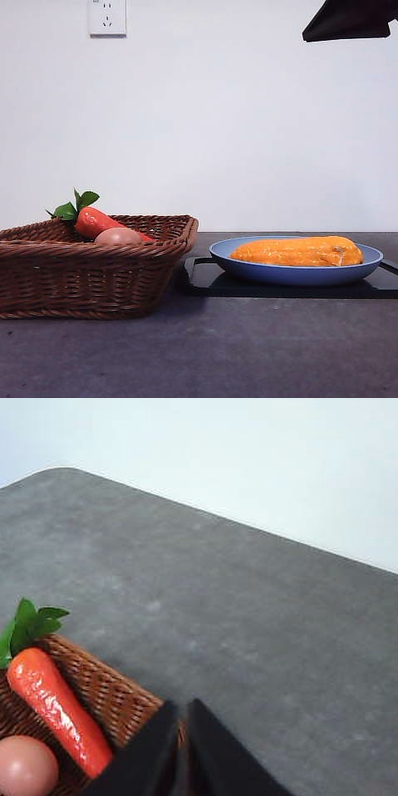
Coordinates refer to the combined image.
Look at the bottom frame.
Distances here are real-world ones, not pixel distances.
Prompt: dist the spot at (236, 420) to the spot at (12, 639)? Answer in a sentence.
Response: The distance of the spot at (236, 420) from the spot at (12, 639) is about 39.7 centimeters.

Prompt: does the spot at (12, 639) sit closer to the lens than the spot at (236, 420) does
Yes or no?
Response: Yes.

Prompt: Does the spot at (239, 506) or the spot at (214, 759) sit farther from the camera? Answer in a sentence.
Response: Of the spot at (239, 506) and the spot at (214, 759), the one with the larger depth is the spot at (239, 506).

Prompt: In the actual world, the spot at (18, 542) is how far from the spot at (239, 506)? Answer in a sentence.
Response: The spot at (239, 506) lies at a distance from the spot at (18, 542) of about 31.3 centimeters.

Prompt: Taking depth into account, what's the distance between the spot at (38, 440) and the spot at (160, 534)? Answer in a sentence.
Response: distance from the spot at (38, 440) to the spot at (160, 534) is roughly 39.8 centimeters

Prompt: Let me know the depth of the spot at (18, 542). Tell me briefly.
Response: The depth at the spot at (18, 542) is 76.5 centimeters.

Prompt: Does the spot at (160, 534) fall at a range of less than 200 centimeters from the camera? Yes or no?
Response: Yes.

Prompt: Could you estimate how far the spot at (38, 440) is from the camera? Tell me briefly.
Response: The depth at the spot at (38, 440) is 99.6 centimeters.

